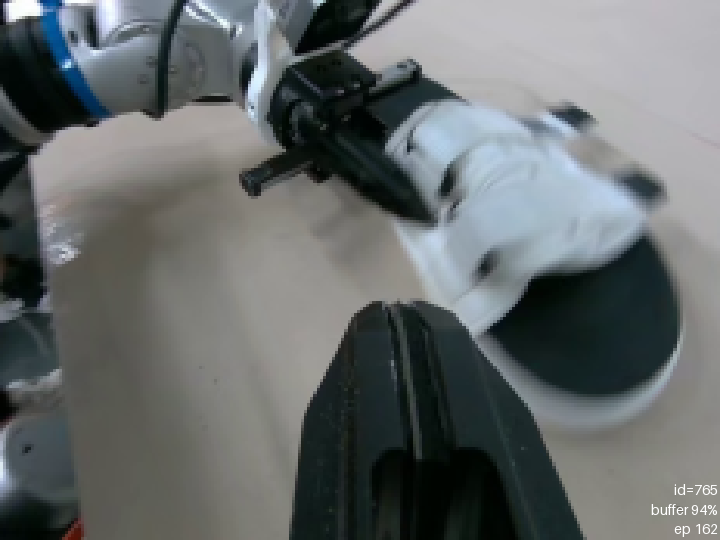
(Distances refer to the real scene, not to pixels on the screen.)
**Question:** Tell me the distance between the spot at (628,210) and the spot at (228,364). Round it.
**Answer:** Straight line: 19 cm.

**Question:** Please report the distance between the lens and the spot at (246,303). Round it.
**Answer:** The camera is 22 cm from the spot at (246,303).

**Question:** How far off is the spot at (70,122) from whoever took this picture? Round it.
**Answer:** That's 25 cm.

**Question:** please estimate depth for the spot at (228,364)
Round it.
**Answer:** About 20 cm from the camera.

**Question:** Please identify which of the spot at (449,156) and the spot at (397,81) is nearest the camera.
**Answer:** the spot at (449,156)

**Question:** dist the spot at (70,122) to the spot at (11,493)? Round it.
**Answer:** Straight line: 27 cm.

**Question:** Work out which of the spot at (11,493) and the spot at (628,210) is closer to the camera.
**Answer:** The spot at (628,210).

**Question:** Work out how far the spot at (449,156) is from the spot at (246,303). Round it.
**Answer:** About 12 cm, straight-line.

